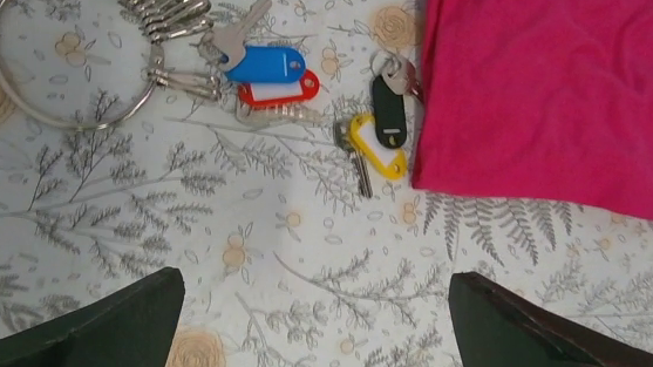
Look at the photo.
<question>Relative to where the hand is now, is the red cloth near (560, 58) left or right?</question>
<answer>Easy: right.</answer>
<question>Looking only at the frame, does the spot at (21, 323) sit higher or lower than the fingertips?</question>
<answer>In the frame, the spot at (21, 323) appears lower than the fingertips.</answer>
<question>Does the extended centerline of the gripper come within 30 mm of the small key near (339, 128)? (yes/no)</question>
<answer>no</answer>
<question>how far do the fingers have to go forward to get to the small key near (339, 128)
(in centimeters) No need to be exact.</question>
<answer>15 cm from the fingertips.</answer>
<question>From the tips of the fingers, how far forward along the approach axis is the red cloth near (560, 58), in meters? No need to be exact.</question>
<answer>I'd say 0.20 m.</answer>
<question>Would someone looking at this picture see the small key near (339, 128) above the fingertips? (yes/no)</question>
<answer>Yes.</answer>
